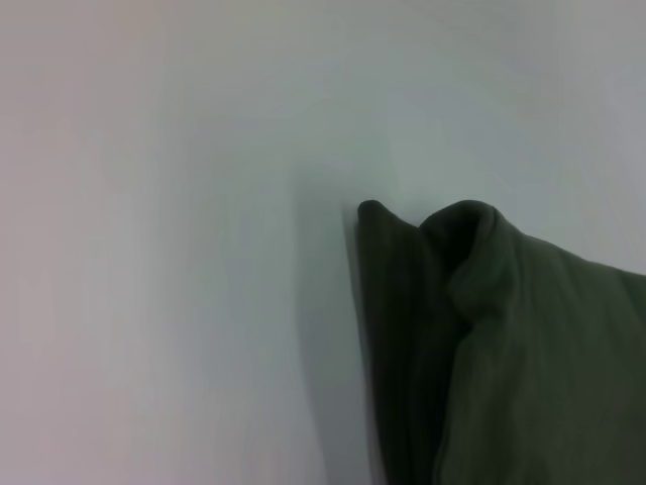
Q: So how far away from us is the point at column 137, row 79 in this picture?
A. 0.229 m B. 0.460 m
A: A
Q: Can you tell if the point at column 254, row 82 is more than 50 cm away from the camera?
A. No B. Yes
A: A
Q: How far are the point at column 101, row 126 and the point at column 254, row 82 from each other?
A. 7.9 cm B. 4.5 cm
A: A
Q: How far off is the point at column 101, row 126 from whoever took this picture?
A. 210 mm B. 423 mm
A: A
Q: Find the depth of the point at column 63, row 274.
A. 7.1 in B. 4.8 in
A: A
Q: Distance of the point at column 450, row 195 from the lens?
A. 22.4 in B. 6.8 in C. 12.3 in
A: C
